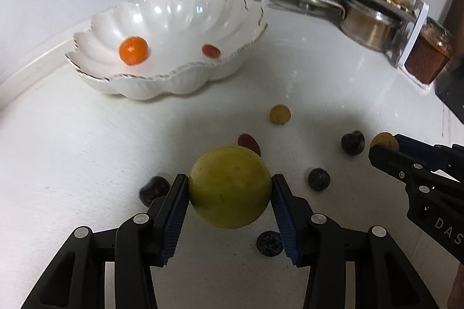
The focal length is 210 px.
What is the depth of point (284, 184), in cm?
10.1
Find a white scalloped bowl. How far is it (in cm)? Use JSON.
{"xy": [177, 83], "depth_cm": 20.1}
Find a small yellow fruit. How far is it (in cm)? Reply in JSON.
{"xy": [280, 114], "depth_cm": 22.3}
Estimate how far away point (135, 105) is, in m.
0.245
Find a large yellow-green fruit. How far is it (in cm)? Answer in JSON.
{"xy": [230, 187], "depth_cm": 9.5}
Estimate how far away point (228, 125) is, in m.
0.230
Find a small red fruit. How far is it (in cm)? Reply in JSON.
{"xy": [211, 50], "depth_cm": 29.0}
